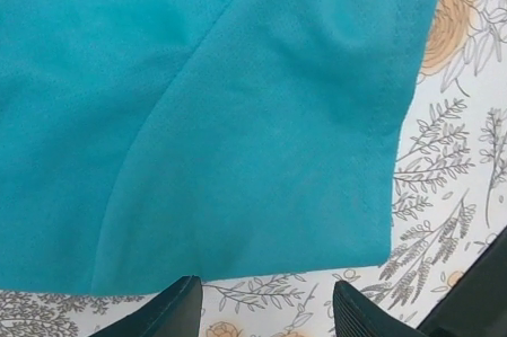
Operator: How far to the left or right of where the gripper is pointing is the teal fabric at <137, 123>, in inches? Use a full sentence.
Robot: Lining my fingers up with the teal fabric at <137, 123> takes a sideways move of 1.9 inches left.
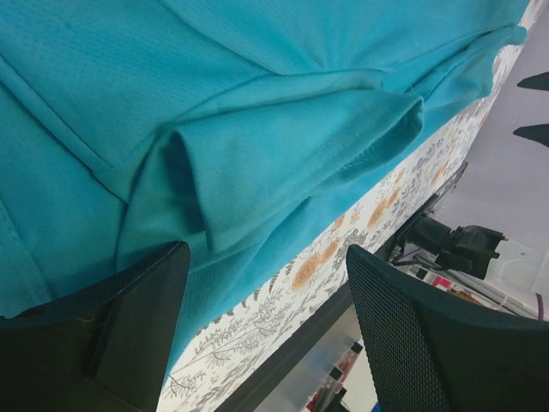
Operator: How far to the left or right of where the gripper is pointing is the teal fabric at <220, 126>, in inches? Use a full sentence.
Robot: Lining my fingers up with the teal fabric at <220, 126> takes a sideways move of 0.6 inches left.
